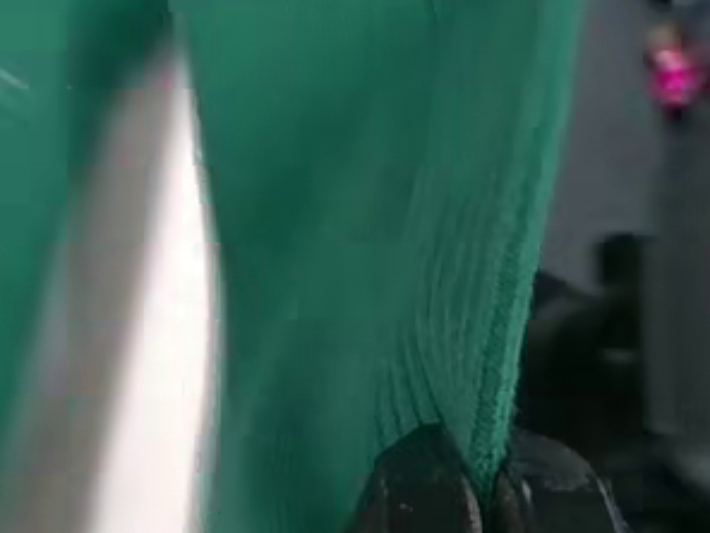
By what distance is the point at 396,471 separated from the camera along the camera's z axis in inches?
2.94

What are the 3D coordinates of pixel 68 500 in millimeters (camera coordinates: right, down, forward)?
(-57, 46, 184)

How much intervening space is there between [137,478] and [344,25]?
0.109m

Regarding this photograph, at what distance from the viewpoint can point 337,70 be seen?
13.4cm

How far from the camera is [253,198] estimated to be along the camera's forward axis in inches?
5.94

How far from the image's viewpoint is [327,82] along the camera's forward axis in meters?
0.136

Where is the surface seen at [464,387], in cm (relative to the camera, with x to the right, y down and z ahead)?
(1.0, 1.1, 8.3)

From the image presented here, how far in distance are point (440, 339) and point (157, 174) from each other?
0.155 m

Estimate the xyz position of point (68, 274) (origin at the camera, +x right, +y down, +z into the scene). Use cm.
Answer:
(-6.2, 0.2, 20.7)

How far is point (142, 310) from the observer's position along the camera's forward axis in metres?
0.213

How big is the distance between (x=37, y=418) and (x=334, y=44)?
0.335 feet

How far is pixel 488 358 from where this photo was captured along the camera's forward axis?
0.082 meters

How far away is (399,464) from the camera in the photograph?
7.6 cm

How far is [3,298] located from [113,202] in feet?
0.123

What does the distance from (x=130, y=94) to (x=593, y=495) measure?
0.191 metres

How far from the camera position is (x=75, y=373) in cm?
19.7

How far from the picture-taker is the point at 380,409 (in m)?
0.099
